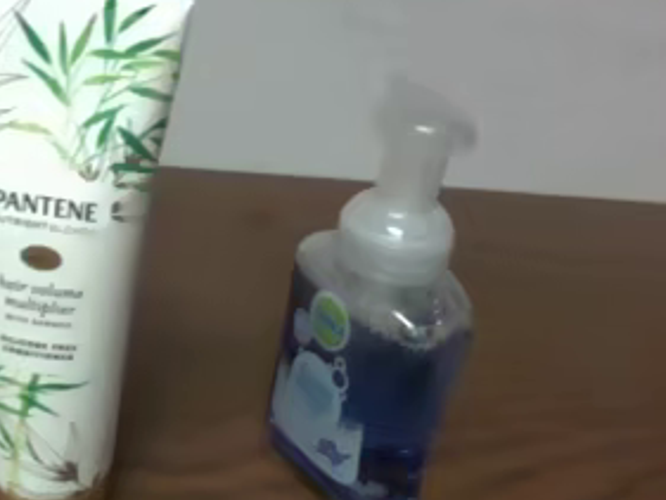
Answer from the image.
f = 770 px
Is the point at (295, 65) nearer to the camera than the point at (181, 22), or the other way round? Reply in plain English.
Closer: the point at (181, 22)
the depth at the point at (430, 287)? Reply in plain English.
Depth: 28.8 centimeters.
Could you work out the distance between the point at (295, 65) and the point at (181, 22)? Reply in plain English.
That's roughly 38.6 centimeters.
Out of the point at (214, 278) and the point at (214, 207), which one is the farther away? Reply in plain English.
The point at (214, 207).
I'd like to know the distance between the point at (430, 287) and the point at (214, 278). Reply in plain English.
Looks like 21.5 centimeters.
